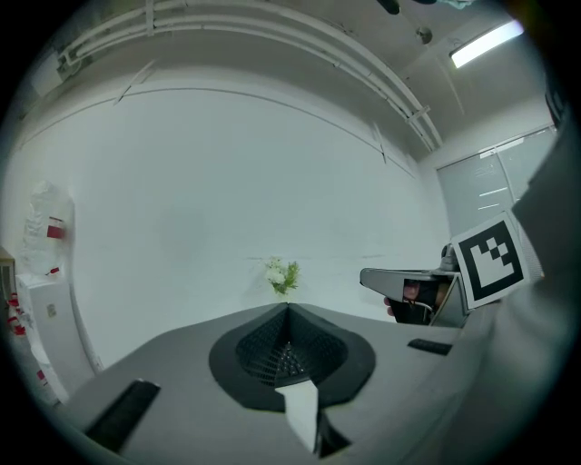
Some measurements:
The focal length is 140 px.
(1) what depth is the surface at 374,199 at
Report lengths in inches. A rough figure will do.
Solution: 49 inches
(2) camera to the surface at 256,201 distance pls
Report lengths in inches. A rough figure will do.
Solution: 30 inches
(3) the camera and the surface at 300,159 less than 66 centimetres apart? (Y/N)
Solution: N
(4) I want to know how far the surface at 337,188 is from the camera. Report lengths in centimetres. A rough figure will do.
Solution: 105 centimetres
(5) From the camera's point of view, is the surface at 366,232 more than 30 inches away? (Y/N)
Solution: Y
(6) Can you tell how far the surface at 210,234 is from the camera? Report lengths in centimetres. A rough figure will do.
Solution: 64 centimetres
